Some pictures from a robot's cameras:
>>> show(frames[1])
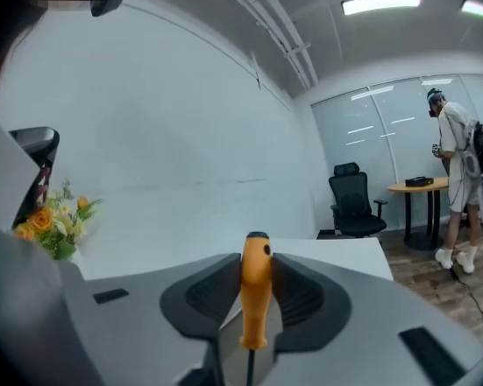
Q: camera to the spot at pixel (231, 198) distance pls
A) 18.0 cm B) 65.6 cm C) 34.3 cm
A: B)
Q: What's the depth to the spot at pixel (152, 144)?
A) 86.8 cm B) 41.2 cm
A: B)
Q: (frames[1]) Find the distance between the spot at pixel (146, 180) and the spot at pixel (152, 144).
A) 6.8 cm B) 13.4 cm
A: B)
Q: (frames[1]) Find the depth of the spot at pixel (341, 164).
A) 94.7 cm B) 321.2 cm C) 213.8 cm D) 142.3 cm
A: D)
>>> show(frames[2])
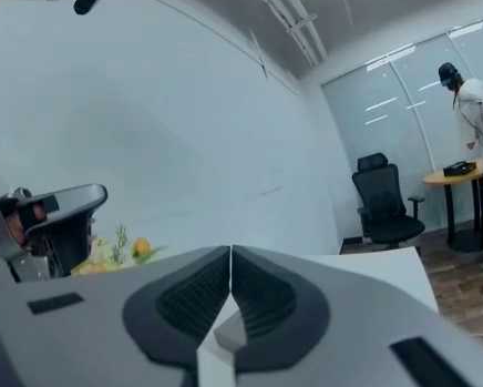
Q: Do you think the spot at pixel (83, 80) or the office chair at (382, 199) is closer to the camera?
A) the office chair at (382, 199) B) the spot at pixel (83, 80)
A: B)
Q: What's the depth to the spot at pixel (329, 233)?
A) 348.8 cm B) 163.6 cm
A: B)
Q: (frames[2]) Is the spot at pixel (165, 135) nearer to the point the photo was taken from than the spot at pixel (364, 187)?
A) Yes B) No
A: A)
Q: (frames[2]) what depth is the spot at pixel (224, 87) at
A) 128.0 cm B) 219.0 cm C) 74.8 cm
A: C)
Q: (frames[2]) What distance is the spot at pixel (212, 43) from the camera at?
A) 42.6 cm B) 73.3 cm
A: B)
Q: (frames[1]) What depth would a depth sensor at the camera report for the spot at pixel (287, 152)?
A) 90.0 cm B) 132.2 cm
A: B)
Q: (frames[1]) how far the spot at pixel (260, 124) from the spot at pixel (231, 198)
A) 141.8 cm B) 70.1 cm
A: B)
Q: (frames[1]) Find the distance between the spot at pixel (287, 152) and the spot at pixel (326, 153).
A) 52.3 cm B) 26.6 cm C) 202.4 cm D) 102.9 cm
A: D)
